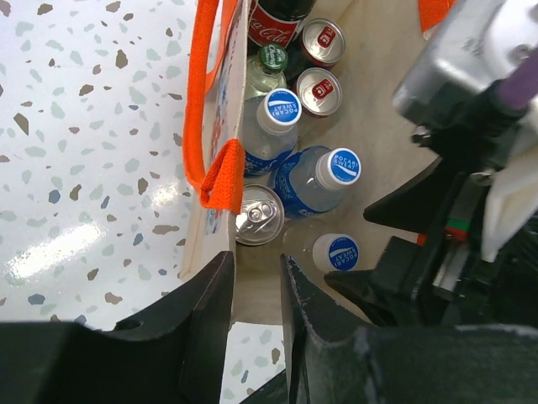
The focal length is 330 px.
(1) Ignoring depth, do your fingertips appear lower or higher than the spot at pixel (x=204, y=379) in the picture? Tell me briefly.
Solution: The fingertips are higher in the picture.
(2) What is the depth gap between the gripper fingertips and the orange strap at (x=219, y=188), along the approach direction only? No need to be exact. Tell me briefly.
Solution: That'd be 43 mm.
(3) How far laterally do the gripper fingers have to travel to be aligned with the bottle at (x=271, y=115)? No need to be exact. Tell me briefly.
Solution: Something like 7 mm to the right.
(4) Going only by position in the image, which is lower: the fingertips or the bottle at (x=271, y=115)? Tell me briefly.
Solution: The fingertips are lower in the image.
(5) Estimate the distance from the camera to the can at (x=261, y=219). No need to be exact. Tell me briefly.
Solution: 289 mm.
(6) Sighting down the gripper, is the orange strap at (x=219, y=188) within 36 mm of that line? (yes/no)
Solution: Yes
